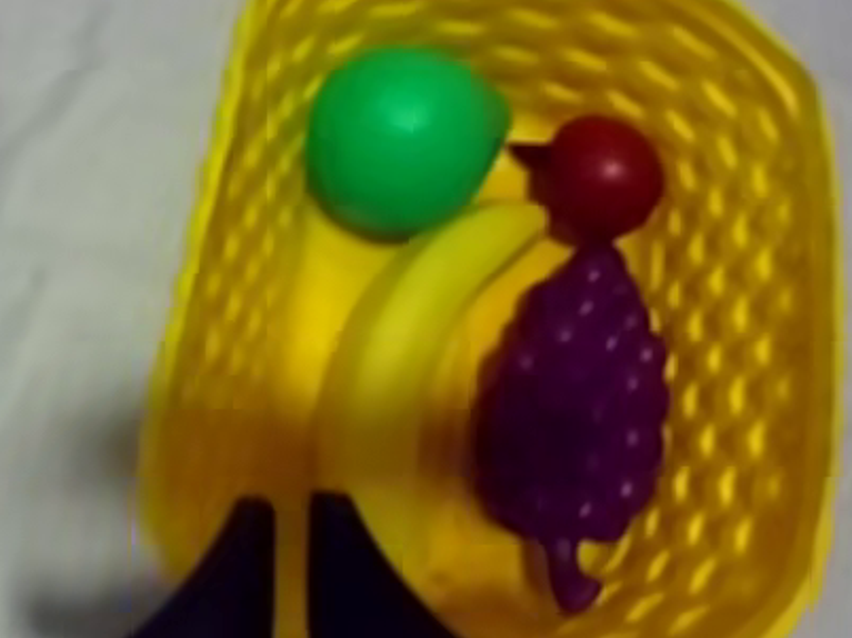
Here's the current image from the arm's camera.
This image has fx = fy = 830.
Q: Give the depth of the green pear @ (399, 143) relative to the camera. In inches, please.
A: 9.3 inches
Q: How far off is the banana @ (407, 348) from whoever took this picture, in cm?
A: 27.1 centimeters
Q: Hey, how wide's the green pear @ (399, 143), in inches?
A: 2.3 inches
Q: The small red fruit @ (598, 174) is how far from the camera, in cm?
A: 26.2 centimeters
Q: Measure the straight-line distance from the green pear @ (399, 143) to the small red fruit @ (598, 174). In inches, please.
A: 2.9 inches
